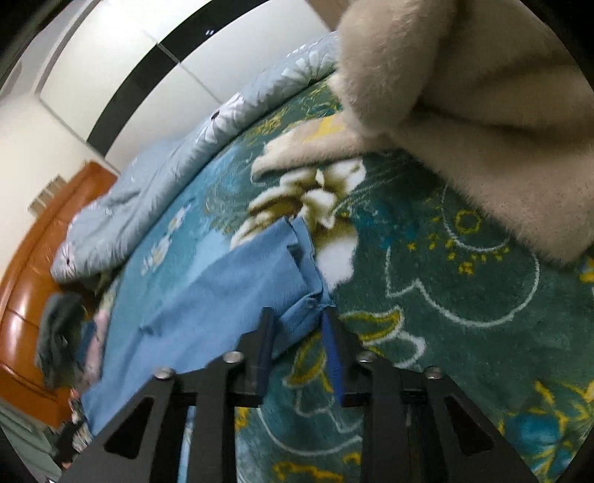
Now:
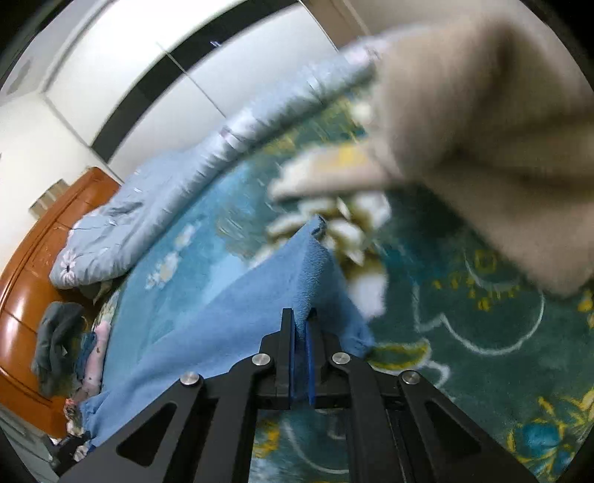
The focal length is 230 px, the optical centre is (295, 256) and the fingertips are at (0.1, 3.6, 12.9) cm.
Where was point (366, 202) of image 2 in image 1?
[341, 168]
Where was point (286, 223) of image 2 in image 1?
[266, 196]
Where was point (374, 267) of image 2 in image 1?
[344, 230]
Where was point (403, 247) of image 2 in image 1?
[375, 208]
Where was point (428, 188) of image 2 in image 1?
[406, 151]
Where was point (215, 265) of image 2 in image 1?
[201, 243]
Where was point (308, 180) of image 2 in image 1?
[289, 154]
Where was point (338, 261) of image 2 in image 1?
[309, 230]
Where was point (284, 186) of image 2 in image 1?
[267, 162]
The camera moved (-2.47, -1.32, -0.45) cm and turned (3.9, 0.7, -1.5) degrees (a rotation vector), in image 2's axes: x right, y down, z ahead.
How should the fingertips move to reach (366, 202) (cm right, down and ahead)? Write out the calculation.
Same point in image 1: (341, 168)
Lens distortion: small
With the camera's turn undone = (341, 168) rotated by (-3.9, -0.7, 1.5) degrees = (339, 187)
Shift in x = 339 - 366 = -27 px
Pixels from centre = 339 - 295 = 44 px
Depth = (focal length * move right - pixels from centre * move ahead) / shift = (230 * (-2.47) - 44 * (-0.45)) / (-27) = (-568.1 - (-19.8)) / (-27) = -548.3 / (-27) = 20.3 cm
Right of the camera: about 6.6 cm
Down from the camera: about -5.0 cm
Offset = (right, down, depth) - fingertips = (6.6, -5.0, 20.3) - (0.1, 3.6, 12.9) = (6.5, -8.6, 7.4) cm
Is that point where the fingertips would close? no
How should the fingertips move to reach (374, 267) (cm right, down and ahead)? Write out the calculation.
Same point in image 1: (344, 230)
Lens distortion: small
With the camera's turn undone = (344, 230) rotated by (-3.9, -0.7, 1.5) degrees = (341, 247)
Shift in x = 341 - 374 = -33 px
Pixels from centre = 341 - 295 = 46 px
Depth = (focal length * move right - pixels from centre * move ahead) / shift = (230 * (-2.47) - 46 * (-0.45)) / (-33) = (-568.1 - (-20.7)) / (-33) = -547.4 / (-33) = 16.6 cm
Right of the camera: about 5.9 cm
Down from the camera: about 0.8 cm
Offset = (right, down, depth) - fingertips = (5.9, 0.8, 16.6) - (0.1, 3.6, 12.9) = (5.8, -2.8, 3.7) cm
Is that point where the fingertips would close? no
